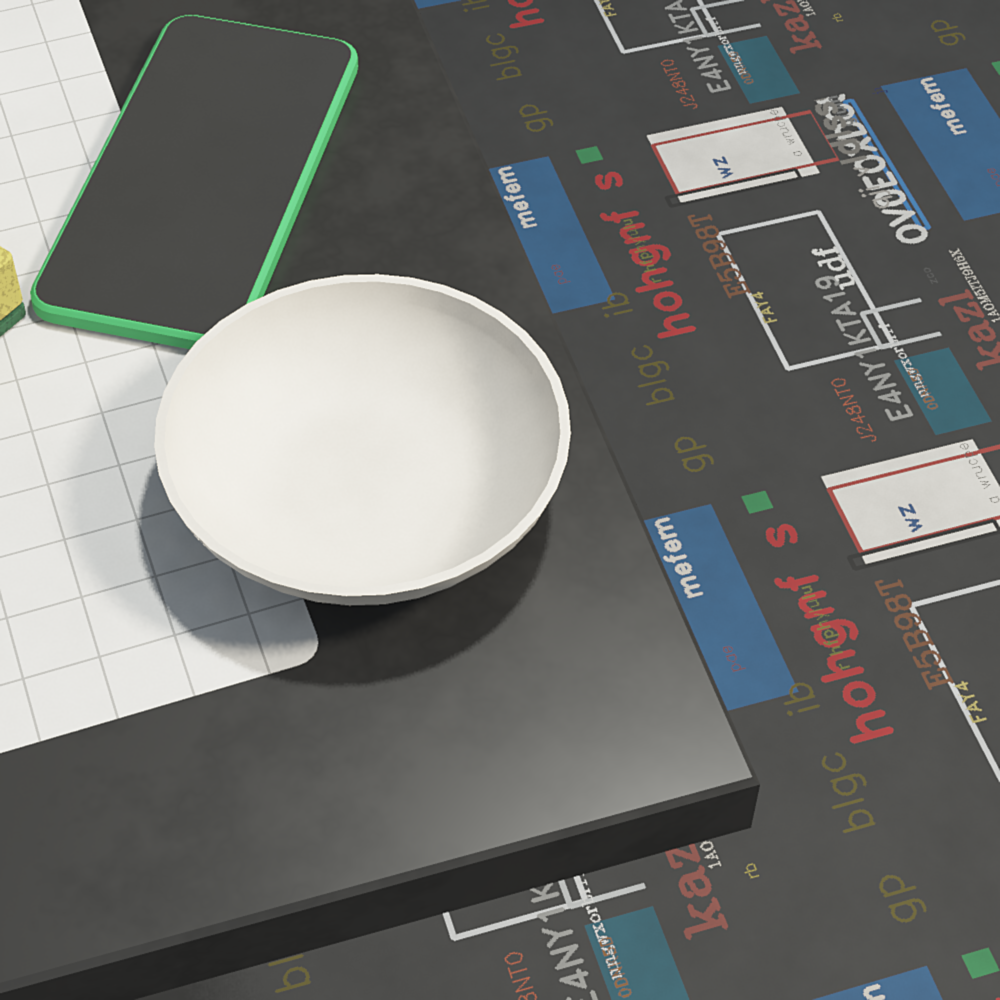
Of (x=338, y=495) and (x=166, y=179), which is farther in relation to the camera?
(x=166, y=179)

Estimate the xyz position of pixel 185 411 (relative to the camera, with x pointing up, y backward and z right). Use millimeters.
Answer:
(28, -669, -98)

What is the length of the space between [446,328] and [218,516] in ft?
0.325

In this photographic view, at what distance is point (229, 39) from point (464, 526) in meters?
0.241

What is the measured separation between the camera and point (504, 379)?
2.252 feet

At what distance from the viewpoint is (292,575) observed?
0.647 m

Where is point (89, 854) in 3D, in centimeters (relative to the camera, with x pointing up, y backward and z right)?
(-9.9, -60.1, -11.5)

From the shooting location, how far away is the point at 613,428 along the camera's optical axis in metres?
1.658

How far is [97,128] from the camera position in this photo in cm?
78.1

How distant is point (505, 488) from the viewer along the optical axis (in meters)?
0.670

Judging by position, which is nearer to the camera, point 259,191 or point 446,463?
point 446,463

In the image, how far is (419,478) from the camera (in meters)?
0.679

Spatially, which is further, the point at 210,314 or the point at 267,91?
the point at 267,91

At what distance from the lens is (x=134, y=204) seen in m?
0.746

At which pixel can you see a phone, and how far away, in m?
(196, 181), 0.753 m

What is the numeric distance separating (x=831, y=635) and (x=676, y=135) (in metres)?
0.528

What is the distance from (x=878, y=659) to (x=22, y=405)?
3.096ft

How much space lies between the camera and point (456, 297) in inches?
27.11
